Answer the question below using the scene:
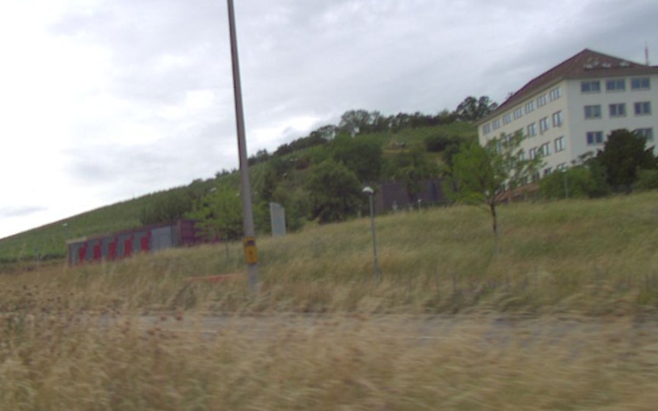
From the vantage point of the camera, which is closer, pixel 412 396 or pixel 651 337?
pixel 412 396

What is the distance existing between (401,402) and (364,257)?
31.6 meters

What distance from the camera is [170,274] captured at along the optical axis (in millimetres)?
41974

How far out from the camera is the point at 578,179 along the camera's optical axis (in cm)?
7120

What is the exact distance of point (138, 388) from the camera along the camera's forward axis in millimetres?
5755

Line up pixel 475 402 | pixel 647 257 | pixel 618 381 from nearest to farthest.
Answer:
pixel 618 381, pixel 475 402, pixel 647 257

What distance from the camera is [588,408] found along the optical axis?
156 inches

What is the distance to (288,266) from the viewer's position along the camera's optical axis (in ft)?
125

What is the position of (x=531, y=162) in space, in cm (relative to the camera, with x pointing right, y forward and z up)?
(748, 3348, 147)

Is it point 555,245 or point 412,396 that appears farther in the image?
point 555,245

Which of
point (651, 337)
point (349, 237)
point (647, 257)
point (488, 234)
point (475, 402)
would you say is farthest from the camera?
point (349, 237)

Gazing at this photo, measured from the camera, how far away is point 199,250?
50662mm

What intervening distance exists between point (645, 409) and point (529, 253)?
32.0 meters

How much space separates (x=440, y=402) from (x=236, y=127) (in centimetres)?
2517

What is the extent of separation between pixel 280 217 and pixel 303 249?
1391cm

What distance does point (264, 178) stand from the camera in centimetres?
7171

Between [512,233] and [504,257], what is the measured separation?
682 cm

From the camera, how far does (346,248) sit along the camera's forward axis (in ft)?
133

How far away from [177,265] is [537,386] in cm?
4225

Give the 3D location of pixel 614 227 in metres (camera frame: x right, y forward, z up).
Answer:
(12.00, 38.30, -1.08)

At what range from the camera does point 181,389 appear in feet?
18.4

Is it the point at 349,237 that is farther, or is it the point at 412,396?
the point at 349,237

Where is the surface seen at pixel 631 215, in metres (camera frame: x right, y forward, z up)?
(13.63, 41.29, -0.63)
